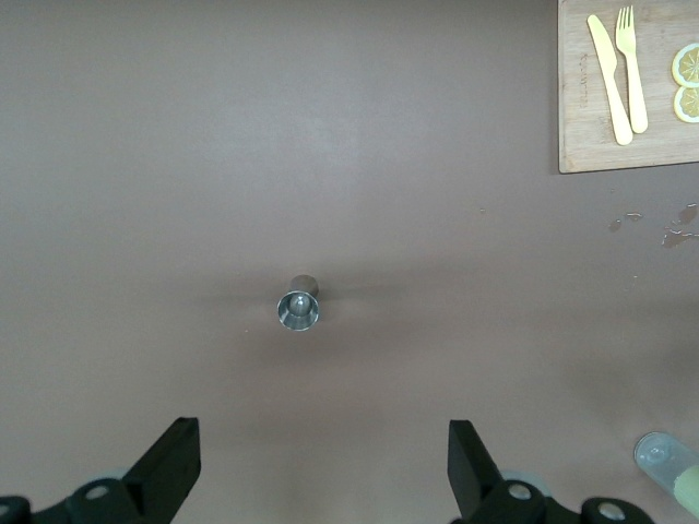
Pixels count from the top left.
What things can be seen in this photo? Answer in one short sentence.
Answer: A metal jigger, a wooden board with a knife, a fork and lemon slices, a clear container with something pale green at one end, some liquid drops and two black gripper fingers are on view over a grey surface.
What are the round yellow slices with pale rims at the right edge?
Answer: Lemon slices
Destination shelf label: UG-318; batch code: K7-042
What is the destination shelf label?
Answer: UG-318
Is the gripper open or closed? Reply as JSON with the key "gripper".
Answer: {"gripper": "open"}
teleop check: sideways distance from claw to the jigger seen at (298, 308)?
Answer: 5.5cm to the left
How far must I push the gripper forward so the fingertips line up with the jigger seen at (298, 308)?
Answer: 34.2cm
